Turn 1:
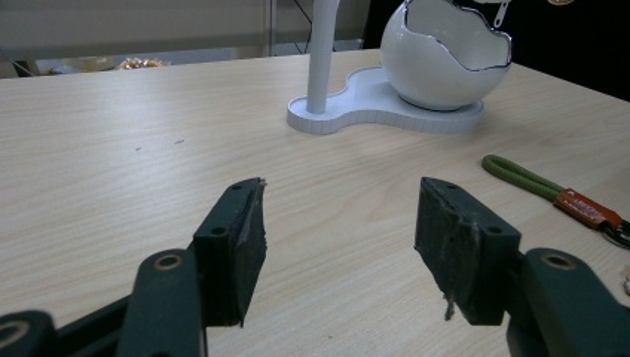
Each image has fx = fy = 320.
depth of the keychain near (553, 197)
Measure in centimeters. Roughly 26.3cm
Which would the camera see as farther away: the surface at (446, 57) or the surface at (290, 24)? The surface at (290, 24)
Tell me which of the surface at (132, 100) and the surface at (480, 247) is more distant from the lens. The surface at (132, 100)
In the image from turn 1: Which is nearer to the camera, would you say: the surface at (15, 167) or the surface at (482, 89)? The surface at (15, 167)
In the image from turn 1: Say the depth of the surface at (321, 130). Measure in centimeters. Roughly 31.5cm
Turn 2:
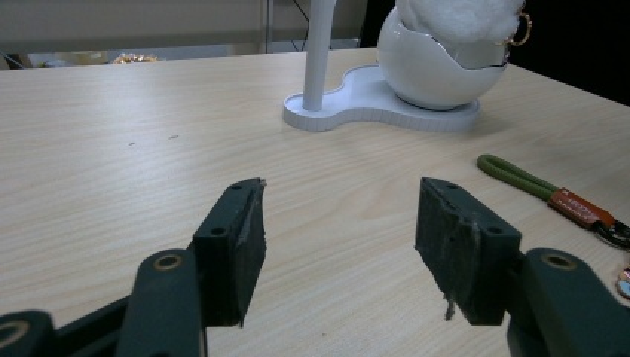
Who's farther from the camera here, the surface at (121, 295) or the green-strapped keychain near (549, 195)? The green-strapped keychain near (549, 195)
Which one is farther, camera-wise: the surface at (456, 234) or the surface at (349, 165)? The surface at (349, 165)
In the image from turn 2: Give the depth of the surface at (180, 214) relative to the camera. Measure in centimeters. Roughly 20.7cm
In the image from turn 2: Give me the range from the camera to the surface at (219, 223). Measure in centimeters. Roughly 7.5cm
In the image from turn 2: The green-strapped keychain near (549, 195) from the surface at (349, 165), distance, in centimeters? Roughly 16.5cm
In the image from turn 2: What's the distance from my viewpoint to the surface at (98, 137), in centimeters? Roughly 26.6cm
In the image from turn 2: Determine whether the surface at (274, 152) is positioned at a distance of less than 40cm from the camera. Yes
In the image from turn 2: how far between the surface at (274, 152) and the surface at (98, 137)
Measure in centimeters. Roughly 14.5cm
